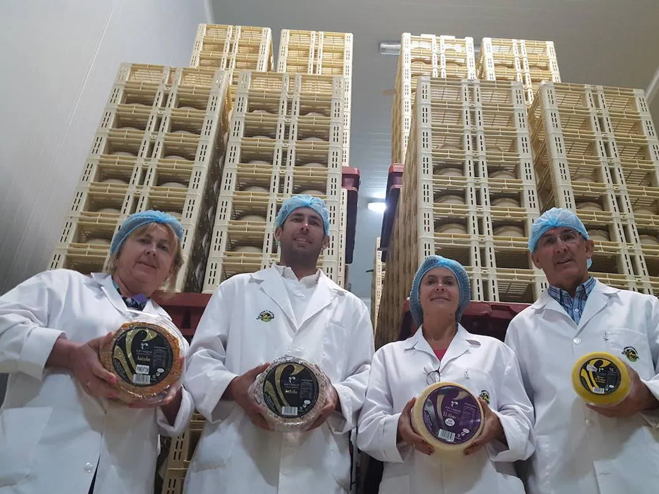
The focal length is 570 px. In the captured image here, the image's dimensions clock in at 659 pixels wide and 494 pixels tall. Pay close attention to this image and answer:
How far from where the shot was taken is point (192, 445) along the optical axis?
11.6ft

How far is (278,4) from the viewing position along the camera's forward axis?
34.1 feet

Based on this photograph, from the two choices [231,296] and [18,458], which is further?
[231,296]

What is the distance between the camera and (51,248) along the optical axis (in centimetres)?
523

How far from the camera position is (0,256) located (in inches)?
172

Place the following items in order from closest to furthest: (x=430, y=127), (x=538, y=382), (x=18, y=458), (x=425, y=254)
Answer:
(x=18, y=458) < (x=538, y=382) < (x=425, y=254) < (x=430, y=127)

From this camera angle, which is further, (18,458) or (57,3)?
(57,3)

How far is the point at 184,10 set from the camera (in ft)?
30.0

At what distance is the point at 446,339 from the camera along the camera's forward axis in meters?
3.41

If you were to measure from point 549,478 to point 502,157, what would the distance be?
2744 mm

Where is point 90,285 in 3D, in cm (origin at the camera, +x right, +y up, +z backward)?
(-132, -21, -313)

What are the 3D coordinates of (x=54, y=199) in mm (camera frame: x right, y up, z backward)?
(-2532, 441, -5231)

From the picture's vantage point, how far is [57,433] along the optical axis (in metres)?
2.51

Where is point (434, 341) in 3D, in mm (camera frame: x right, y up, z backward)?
(627, -567, -3414)

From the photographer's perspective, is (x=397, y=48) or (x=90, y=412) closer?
(x=90, y=412)

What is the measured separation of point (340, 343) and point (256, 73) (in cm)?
329

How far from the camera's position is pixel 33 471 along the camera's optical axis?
93.9 inches

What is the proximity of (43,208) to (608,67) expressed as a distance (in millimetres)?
10516

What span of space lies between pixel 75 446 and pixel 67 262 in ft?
6.20

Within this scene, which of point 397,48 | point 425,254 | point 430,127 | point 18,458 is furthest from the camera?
point 397,48

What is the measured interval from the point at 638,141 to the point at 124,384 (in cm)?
471

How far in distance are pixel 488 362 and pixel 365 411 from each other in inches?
29.1

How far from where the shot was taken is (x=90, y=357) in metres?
2.55
